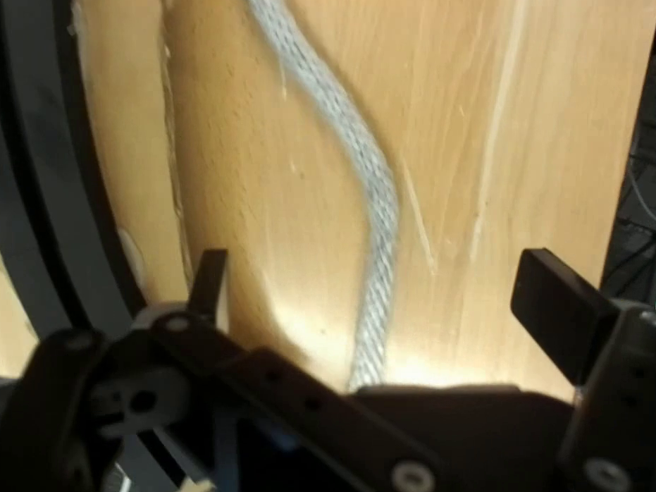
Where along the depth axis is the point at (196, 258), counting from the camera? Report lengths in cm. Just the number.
34.6
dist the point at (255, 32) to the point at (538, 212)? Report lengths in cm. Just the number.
19.3
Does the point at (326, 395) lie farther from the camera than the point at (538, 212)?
No
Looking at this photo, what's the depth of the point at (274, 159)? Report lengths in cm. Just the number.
31.8
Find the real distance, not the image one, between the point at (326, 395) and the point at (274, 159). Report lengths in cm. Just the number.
24.8
